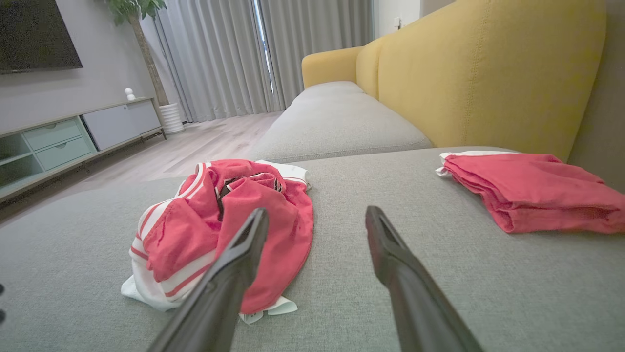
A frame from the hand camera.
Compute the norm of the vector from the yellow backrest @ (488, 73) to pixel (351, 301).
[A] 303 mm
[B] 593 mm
B

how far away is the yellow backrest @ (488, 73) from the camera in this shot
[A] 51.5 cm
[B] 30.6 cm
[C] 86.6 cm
A

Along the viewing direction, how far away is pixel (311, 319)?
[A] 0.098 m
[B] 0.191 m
B

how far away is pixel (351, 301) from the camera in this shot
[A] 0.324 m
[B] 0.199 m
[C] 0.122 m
B

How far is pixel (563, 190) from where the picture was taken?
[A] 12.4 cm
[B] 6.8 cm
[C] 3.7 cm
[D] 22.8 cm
D

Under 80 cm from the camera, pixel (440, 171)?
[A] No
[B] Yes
B

